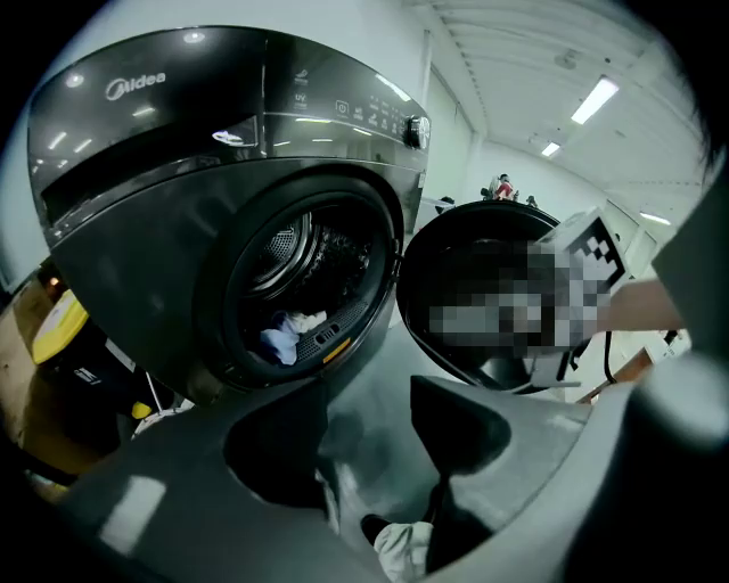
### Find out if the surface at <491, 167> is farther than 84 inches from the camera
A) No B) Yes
B) Yes

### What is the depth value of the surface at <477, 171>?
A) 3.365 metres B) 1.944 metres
A) 3.365 metres

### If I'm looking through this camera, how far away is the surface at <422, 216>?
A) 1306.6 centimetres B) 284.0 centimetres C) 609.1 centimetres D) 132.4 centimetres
D) 132.4 centimetres

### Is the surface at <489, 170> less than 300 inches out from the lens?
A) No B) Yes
B) Yes

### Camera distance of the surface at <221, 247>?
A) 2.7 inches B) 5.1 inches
B) 5.1 inches

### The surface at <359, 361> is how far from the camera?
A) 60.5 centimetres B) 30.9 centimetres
A) 60.5 centimetres

